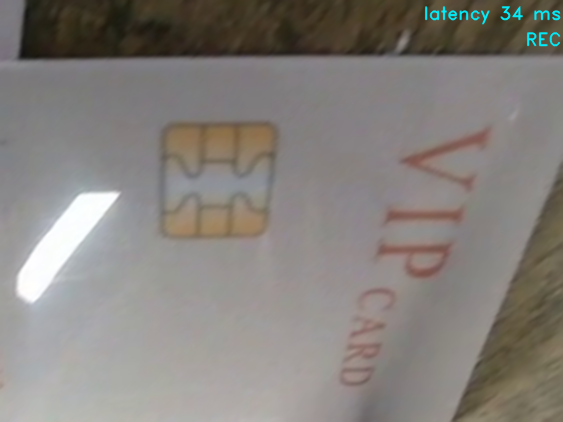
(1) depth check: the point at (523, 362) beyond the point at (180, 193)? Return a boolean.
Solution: true
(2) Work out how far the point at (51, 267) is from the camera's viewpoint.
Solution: approximately 6.5 cm
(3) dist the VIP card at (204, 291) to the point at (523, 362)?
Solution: approximately 3.5 cm
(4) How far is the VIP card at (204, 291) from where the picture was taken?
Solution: approximately 6.9 cm
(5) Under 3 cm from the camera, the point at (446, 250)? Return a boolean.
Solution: false
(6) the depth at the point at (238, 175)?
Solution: approximately 6.2 cm
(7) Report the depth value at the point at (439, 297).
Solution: approximately 7.4 cm
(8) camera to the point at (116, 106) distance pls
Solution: approximately 5.7 cm
